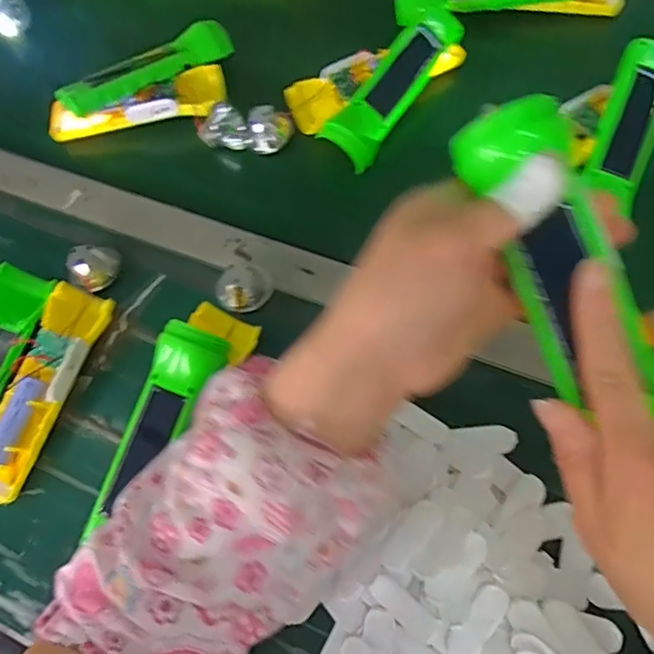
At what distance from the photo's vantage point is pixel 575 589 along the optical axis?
0.35 meters

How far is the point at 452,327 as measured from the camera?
23.5 centimetres

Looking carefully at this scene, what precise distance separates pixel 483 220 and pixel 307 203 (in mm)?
334

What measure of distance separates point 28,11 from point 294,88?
34.5cm

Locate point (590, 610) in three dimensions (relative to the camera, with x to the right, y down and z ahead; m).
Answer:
(0.162, 0.175, 0.337)

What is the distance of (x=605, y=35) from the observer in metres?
0.56

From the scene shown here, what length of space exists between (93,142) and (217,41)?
15.5 centimetres

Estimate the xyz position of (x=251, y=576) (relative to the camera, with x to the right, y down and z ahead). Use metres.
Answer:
(-0.036, 0.118, 0.260)

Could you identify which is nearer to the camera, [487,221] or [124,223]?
[487,221]

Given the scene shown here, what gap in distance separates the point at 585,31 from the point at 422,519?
513 mm

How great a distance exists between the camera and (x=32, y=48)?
63.0 cm

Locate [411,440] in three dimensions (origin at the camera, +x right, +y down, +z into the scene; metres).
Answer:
(0.057, 0.077, 0.374)

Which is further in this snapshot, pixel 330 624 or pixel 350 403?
pixel 330 624

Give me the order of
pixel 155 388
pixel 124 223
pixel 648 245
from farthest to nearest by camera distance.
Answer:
pixel 648 245
pixel 124 223
pixel 155 388

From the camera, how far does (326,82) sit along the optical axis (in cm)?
49.2

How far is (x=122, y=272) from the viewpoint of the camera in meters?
0.45

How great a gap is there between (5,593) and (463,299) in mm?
372

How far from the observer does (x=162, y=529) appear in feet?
0.88

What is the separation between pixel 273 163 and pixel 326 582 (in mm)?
358

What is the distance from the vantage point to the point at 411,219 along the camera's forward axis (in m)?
0.23

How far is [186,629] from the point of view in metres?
0.26

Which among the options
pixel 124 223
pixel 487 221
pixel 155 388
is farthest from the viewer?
pixel 124 223

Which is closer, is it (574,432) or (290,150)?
(574,432)
